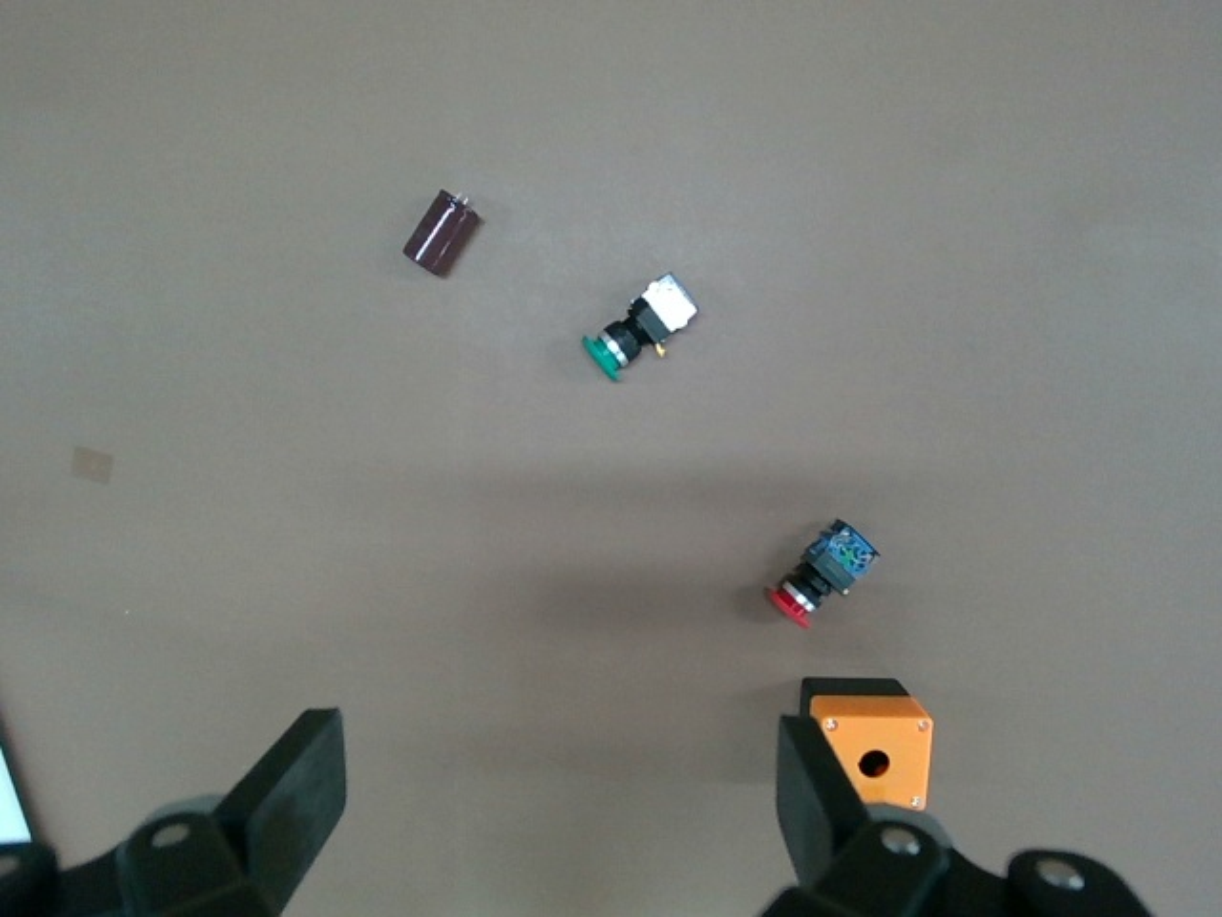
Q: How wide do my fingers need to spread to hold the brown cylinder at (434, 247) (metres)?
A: 0.031
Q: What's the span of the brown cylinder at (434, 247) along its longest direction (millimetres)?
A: 53
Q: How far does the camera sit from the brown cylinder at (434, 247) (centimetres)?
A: 50.1
